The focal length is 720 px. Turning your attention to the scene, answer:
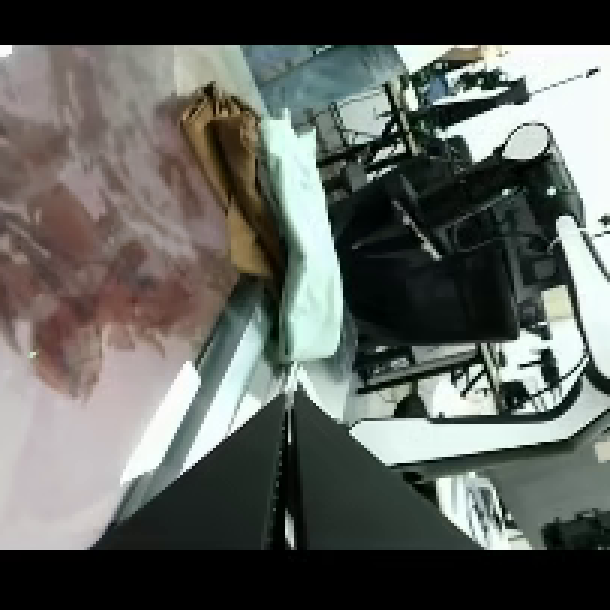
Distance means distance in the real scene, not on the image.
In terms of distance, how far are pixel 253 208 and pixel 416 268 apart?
2.920 ft

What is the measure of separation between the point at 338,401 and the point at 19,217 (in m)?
0.697

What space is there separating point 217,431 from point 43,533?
0.281 metres

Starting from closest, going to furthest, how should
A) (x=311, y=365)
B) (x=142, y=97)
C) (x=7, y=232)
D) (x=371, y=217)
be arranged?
(x=7, y=232)
(x=142, y=97)
(x=311, y=365)
(x=371, y=217)

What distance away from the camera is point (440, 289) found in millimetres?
1740

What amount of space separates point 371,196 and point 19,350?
1.267 metres

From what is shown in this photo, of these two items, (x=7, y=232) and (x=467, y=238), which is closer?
(x=7, y=232)

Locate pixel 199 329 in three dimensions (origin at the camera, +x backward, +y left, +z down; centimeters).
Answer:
(-77.2, 11.3, 2.6)

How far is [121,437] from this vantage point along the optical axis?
59.6cm

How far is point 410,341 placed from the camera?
5.895ft

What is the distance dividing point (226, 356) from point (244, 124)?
27.6 centimetres

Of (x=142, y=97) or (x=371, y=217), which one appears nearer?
(x=142, y=97)

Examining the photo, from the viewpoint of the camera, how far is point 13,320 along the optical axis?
1.659 ft

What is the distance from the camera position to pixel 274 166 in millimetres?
912

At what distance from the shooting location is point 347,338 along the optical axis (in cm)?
128.1

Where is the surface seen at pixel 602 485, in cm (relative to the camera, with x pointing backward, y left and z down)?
(-171.3, -69.9, 42.5)

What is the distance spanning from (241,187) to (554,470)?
1181mm

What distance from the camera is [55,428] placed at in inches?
20.52

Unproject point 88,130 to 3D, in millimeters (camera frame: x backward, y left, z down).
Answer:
(-653, 197, -159)

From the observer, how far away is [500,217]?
168.9cm

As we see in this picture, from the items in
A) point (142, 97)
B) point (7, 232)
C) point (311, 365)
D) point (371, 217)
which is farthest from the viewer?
point (371, 217)

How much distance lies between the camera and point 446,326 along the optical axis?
1.763 m

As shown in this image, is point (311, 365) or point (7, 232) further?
point (311, 365)
